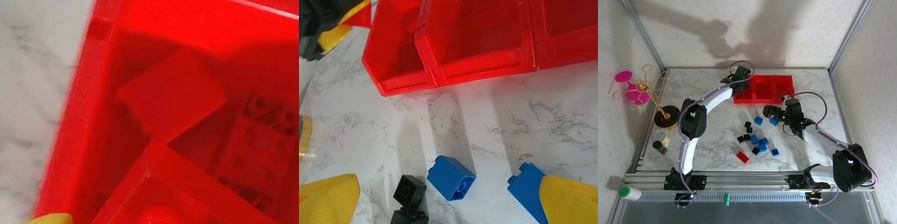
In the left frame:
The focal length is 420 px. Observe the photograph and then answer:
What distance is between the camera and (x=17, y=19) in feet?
0.74

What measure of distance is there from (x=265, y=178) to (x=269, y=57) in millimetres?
57

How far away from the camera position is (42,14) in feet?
0.74

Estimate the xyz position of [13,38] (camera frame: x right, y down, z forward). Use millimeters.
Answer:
(-69, -37, 221)

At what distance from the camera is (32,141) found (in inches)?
8.23

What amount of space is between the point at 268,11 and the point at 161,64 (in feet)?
0.18

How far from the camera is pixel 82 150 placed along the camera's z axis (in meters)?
0.13

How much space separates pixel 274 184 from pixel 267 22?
0.08 meters

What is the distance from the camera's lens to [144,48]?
0.19 meters

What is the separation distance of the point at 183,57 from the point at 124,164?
5.7cm

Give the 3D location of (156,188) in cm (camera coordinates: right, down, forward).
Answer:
(0.1, 1.4, 7.6)

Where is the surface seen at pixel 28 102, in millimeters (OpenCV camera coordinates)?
(-59, -4, 214)

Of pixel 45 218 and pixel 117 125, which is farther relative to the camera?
pixel 117 125

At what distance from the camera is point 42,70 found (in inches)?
8.61

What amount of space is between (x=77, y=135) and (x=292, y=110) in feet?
0.38

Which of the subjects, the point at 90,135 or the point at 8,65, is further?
the point at 8,65

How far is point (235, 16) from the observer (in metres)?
0.16

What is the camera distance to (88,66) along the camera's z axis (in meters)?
0.14

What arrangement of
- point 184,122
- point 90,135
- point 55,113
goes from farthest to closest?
point 55,113 → point 184,122 → point 90,135

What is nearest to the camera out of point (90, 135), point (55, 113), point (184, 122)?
point (90, 135)

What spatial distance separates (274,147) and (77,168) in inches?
4.11

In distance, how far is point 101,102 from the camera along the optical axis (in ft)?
0.49
